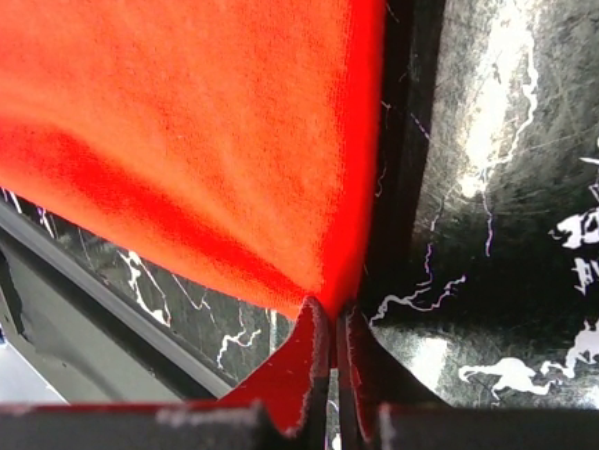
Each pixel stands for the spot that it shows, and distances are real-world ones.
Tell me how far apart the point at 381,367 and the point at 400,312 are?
4.4 cm

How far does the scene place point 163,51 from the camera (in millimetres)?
149

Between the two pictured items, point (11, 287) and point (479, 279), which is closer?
point (479, 279)

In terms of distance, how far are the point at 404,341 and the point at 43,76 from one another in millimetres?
155

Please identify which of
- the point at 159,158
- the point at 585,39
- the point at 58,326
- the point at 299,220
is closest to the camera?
the point at 585,39

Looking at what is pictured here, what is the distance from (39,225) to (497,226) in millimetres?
259

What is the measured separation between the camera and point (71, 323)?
320 millimetres

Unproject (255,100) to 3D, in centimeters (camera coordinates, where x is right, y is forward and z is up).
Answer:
(-1.0, 13.1, 3.0)

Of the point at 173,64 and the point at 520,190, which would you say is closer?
the point at 520,190

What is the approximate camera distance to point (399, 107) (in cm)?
11.4

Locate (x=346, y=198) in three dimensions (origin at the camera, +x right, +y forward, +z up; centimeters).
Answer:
(1.1, 12.4, 0.6)

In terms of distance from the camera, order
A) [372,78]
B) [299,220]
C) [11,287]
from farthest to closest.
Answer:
1. [11,287]
2. [299,220]
3. [372,78]

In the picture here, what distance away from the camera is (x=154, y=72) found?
155 mm

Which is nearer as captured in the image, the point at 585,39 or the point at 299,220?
the point at 585,39

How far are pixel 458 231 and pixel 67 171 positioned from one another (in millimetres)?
156

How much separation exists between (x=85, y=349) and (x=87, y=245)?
0.091m

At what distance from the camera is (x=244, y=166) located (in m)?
0.143

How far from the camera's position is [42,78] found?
0.655 ft

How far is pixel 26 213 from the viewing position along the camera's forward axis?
30.4 cm

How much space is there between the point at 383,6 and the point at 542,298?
67mm

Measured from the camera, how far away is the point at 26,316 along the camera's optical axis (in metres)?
0.378

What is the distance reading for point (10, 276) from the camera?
367 millimetres

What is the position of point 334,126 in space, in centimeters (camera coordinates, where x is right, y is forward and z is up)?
(0.8, 11.8, 2.1)
